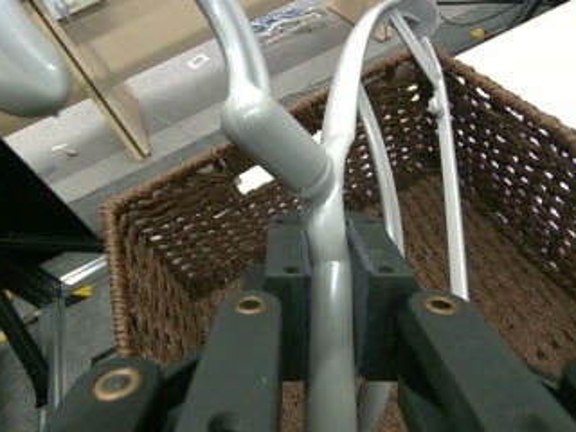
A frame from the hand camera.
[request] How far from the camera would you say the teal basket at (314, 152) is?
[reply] I can't find the teal basket in this picture.
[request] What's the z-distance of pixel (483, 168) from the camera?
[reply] The depth is 10.9 inches.
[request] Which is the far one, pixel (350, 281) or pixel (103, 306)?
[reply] It's pixel (103, 306).
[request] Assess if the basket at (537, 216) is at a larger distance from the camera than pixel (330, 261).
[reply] Yes.
